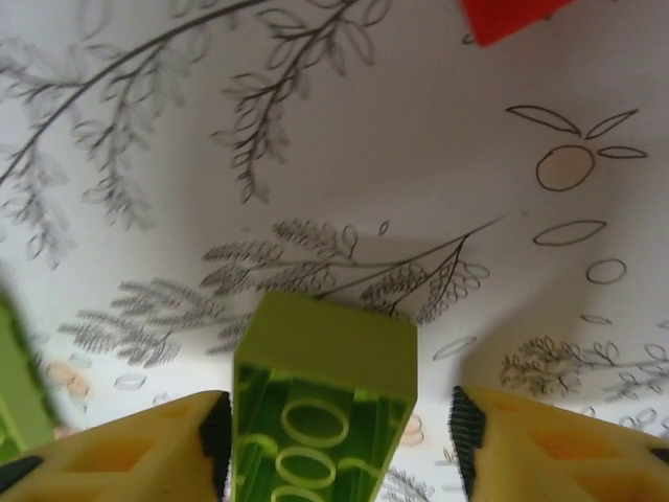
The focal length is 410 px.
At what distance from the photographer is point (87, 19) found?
0.066 metres

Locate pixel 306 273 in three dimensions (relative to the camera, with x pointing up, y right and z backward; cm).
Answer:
(-0.5, -0.6, -8.5)

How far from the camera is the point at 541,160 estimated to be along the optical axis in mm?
66

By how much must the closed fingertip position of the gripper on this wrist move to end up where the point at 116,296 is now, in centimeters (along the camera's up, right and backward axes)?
(2.4, -5.5, -0.5)

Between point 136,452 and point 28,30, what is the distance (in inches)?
2.93

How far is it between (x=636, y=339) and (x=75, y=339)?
0.134 meters

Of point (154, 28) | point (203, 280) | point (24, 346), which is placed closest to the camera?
point (154, 28)

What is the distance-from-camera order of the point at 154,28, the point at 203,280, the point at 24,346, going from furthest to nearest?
the point at 24,346 > the point at 203,280 > the point at 154,28

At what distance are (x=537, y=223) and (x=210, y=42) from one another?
6.3cm

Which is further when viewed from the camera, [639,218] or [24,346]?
[24,346]

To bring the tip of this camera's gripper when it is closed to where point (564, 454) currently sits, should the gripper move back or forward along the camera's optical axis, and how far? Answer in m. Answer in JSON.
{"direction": "back", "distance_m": 0.022}

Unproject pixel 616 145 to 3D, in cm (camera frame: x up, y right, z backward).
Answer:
(1.6, 4.3, -6.3)

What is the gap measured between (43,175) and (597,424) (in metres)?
0.116

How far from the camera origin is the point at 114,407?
4.90 inches

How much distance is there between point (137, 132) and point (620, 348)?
0.104 metres

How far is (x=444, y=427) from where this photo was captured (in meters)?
0.104

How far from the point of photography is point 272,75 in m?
0.066

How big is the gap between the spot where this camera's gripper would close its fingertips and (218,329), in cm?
3.5

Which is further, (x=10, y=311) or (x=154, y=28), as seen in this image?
(x=10, y=311)

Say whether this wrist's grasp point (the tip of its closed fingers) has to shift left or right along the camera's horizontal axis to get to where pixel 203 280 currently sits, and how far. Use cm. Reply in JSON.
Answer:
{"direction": "left", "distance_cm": 3.1}

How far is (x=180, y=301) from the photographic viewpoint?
96mm

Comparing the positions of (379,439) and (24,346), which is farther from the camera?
(24,346)

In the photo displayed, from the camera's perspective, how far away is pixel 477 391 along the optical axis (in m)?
0.085

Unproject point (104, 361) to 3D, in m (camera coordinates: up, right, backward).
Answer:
(-0.031, -0.065, -0.113)

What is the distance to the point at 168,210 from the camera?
8.3 cm

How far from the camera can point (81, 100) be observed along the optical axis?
2.89 inches

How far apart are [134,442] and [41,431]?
80 millimetres
